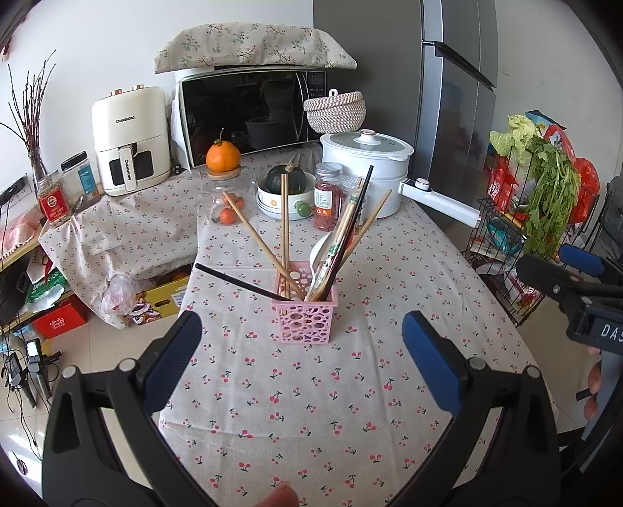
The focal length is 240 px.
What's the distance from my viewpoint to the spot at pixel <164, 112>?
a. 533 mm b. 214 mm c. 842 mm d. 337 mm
a
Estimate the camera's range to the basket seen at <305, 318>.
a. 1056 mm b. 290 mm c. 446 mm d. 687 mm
b
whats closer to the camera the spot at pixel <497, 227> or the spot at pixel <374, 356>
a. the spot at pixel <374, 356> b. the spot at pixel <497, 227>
a
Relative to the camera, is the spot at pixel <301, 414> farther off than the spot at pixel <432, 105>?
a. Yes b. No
b
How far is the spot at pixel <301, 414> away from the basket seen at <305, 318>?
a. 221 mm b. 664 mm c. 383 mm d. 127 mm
d
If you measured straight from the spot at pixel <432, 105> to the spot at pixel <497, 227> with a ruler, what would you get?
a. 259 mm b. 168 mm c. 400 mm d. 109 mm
c
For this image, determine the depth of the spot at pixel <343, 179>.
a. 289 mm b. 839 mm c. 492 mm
c
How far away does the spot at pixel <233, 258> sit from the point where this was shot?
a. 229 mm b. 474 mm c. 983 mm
b
